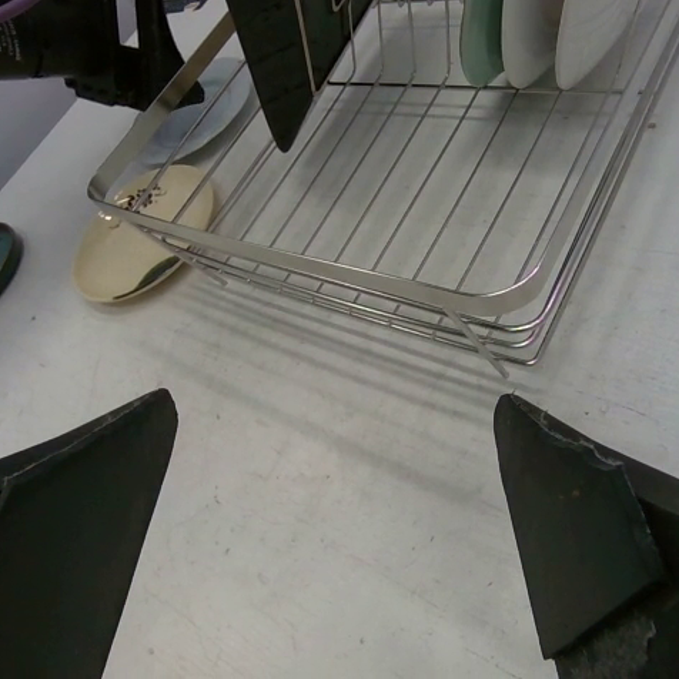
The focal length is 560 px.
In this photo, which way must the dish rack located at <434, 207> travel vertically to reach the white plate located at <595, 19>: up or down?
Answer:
up
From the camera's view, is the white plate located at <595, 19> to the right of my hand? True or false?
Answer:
true
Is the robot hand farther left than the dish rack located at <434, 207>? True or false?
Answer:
true
